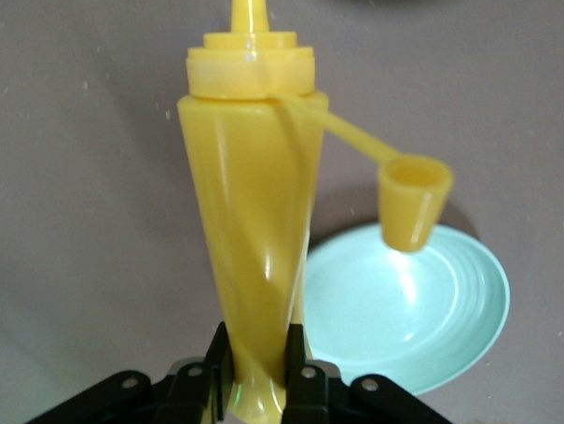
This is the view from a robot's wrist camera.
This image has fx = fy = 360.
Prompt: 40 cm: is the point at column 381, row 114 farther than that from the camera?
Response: Nope.

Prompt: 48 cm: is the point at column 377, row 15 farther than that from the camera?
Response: Nope.

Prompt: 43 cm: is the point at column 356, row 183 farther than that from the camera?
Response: Nope.

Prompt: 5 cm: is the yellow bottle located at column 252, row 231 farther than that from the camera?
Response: Yep.

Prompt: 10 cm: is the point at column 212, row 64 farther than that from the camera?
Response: Nope.

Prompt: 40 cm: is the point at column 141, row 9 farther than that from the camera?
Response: Nope.

